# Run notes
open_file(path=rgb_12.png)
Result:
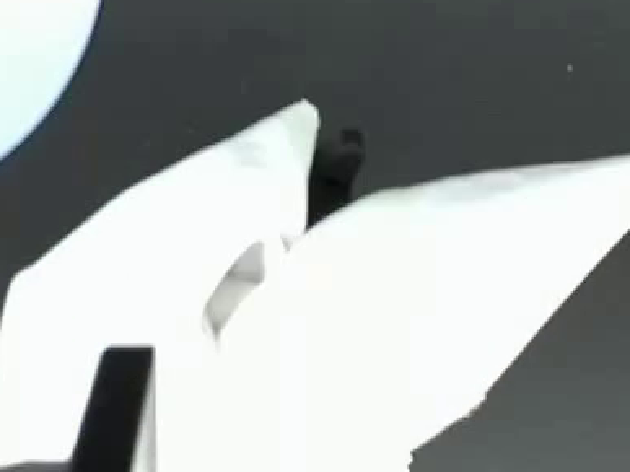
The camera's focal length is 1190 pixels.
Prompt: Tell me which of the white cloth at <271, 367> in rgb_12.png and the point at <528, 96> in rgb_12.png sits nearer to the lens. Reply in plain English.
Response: I'd say the white cloth at <271, 367> in rgb_12.png.

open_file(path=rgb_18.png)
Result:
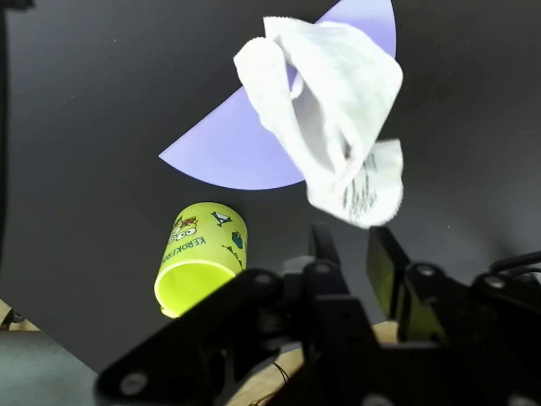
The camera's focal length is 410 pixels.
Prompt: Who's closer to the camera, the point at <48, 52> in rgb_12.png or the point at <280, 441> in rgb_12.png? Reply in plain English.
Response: The point at <280, 441> in rgb_12.png, it seems.

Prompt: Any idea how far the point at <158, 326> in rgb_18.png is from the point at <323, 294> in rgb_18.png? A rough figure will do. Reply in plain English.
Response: Around 525 mm, point to point.

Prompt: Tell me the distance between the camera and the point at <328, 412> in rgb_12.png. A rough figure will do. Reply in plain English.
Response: Estimated at 235 mm.

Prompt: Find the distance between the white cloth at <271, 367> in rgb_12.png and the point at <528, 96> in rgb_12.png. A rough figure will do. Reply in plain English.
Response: My estimate is 282 mm.

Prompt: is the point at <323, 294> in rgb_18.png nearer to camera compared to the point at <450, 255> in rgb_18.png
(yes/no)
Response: yes

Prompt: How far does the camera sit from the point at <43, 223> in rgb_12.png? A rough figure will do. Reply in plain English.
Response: 512 mm from the camera.

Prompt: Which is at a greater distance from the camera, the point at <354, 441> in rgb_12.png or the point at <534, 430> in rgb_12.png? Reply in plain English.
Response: the point at <534, 430> in rgb_12.png

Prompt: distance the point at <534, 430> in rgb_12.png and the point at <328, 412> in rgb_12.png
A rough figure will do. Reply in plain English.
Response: Estimated: 349 mm.

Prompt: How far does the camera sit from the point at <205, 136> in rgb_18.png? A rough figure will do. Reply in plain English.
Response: I'd estimate 412 mm.

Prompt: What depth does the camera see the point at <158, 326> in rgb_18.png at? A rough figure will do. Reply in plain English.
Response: I'd say 583 mm.

